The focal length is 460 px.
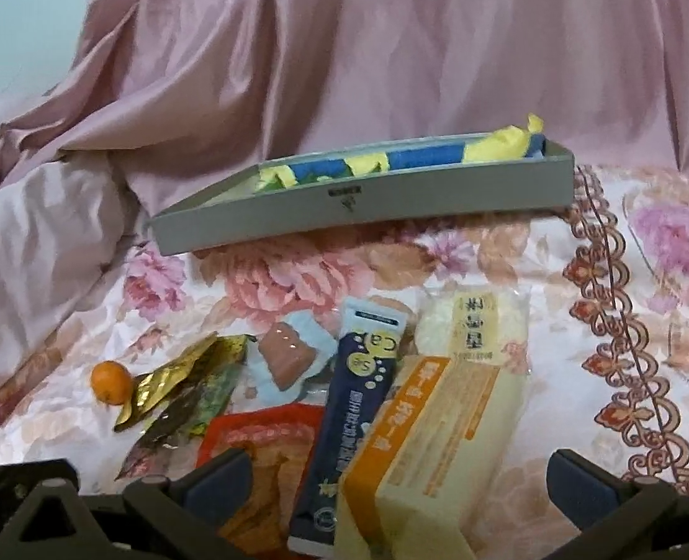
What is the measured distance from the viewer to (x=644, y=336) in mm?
257

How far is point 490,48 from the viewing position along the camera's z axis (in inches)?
21.36

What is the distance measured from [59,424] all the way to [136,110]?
0.360 meters

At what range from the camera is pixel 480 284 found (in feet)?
1.129

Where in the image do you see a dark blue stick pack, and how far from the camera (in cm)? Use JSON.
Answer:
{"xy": [354, 408], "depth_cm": 24.4}

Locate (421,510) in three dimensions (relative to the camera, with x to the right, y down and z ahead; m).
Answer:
(0.026, 0.081, 0.146)

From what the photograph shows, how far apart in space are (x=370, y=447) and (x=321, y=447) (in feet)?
0.203

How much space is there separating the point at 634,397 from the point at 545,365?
0.204 ft

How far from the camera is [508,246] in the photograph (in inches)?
12.93

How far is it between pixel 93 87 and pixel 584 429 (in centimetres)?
73.6

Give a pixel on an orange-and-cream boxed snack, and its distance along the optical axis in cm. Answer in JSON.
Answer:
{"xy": [432, 464], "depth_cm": 16.3}

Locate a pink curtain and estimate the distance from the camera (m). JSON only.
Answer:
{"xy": [426, 35], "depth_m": 0.579}

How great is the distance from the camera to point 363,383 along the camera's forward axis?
0.840 feet

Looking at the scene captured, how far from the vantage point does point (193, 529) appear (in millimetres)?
67

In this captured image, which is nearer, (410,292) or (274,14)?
(410,292)

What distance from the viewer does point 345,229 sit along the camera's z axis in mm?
375

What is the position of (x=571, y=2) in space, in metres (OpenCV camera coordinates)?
(0.289, -0.395, 0.489)

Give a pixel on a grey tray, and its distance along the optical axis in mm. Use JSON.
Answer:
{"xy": [370, 206], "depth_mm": 332}

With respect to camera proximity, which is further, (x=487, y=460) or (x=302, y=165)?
(x=302, y=165)

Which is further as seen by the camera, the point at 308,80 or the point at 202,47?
the point at 308,80

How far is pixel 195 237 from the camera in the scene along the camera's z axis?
374 mm
